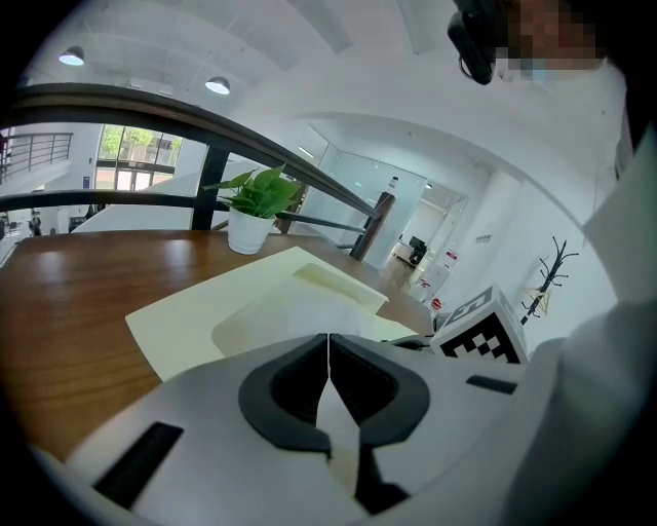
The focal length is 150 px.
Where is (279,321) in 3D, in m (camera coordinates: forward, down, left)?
(0.215, 0.088, 0.070)

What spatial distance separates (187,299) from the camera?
0.118 m

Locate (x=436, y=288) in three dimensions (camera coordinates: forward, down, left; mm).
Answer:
(2362, 469, -1895)

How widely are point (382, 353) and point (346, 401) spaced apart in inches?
1.85

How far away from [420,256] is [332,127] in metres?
4.030

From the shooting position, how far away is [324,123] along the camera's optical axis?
2.881 metres

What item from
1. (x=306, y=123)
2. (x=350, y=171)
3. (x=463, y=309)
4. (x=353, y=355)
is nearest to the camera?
(x=353, y=355)

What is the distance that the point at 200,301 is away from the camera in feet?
0.411

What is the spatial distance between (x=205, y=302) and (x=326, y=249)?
560 mm

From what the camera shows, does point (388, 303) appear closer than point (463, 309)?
No

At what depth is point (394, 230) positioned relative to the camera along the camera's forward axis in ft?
11.081

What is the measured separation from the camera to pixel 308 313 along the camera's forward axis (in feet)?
0.835

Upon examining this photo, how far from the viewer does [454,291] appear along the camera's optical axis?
1.690 metres

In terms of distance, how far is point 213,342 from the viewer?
0.101m

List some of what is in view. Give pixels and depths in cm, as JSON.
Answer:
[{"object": "sheet", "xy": [298, 312], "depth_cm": 24.5}]

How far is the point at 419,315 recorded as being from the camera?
1.456 ft

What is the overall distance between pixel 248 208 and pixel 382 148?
4.057 m

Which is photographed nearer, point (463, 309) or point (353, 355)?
point (353, 355)
